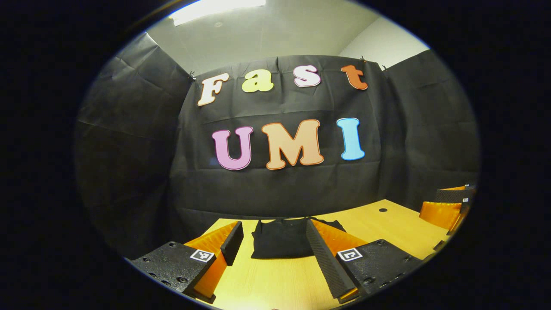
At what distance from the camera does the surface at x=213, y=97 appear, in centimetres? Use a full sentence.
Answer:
Looking through the camera, the surface at x=213, y=97 is about 84.7cm away.
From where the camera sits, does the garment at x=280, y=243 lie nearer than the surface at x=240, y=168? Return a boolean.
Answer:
true
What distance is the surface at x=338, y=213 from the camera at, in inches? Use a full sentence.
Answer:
The surface at x=338, y=213 is at a depth of 24.8in.
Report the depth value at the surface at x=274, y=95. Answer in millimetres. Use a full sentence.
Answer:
From the lens, the surface at x=274, y=95 is about 809mm away.
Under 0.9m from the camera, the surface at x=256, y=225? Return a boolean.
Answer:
true
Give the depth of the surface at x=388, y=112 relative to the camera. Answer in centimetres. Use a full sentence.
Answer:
The surface at x=388, y=112 sits 59.8cm from the camera.
